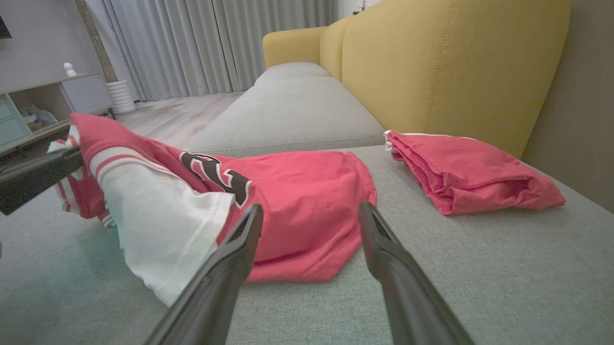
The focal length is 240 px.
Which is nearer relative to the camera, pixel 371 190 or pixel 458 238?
pixel 458 238

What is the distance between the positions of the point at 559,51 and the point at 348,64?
93.1cm

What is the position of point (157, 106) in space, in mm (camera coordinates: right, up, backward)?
(-1922, 1096, -2985)

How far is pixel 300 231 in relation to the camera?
0.659 feet

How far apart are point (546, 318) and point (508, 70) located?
0.528 meters

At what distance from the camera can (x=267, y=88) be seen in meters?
1.100

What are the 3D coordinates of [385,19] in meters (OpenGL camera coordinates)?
(0.238, 0.522, -0.704)

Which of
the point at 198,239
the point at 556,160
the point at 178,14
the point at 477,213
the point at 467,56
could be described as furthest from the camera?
the point at 178,14

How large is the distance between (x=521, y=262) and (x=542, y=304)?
0.038 m

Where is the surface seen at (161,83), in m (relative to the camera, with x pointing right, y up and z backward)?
(-2.057, 1.527, -3.282)

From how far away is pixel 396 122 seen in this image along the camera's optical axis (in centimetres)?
65.4

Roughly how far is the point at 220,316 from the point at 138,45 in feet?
13.769

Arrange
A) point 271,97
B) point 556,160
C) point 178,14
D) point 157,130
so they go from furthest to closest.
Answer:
point 178,14 → point 157,130 → point 271,97 → point 556,160

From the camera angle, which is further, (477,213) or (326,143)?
(326,143)

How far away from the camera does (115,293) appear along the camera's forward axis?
191mm

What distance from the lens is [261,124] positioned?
644 mm

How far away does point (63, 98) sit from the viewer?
1953 mm

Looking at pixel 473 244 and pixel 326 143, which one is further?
pixel 326 143

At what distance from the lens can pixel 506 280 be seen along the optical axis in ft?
0.591

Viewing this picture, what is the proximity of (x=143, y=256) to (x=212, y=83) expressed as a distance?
372.4 cm

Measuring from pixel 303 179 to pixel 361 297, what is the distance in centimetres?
13.9

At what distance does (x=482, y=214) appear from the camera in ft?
0.797

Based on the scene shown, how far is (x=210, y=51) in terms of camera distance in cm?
311.8
